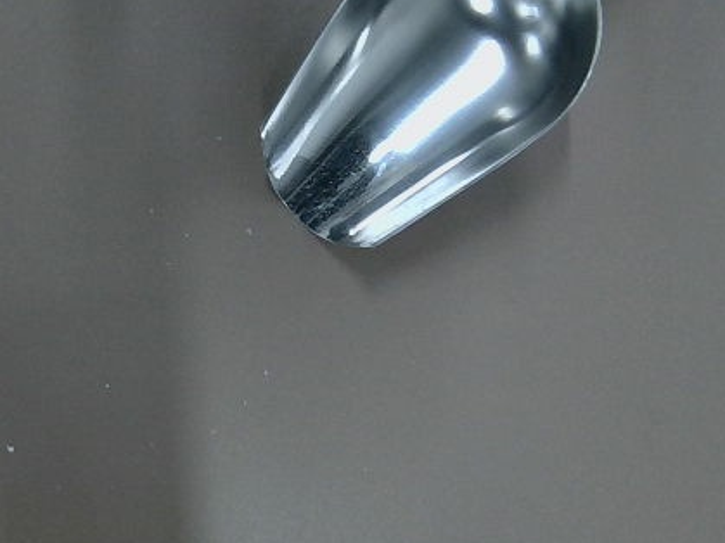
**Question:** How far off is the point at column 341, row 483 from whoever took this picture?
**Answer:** approximately 35.2 centimetres

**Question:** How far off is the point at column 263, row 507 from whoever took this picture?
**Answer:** approximately 34.9 centimetres

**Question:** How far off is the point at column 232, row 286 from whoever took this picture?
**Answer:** approximately 35.2 centimetres

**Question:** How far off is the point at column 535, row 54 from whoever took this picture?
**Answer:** approximately 33.9 centimetres

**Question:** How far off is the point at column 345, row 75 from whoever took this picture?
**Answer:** approximately 33.5 centimetres

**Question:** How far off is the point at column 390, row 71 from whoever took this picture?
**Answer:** approximately 33.7 centimetres

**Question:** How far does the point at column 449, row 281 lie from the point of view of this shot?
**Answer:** approximately 35.9 centimetres

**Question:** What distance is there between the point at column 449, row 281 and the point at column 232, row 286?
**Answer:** approximately 9.6 centimetres

